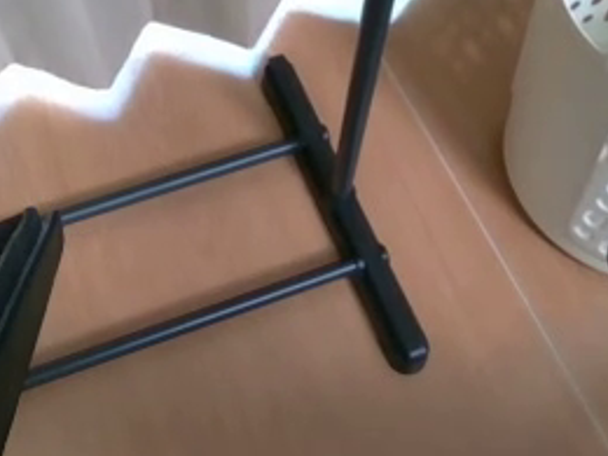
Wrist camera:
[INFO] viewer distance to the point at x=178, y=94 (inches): 36.6
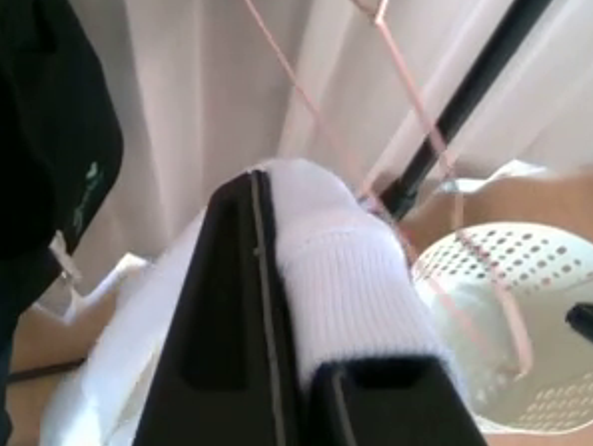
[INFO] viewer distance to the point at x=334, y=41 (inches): 34.4
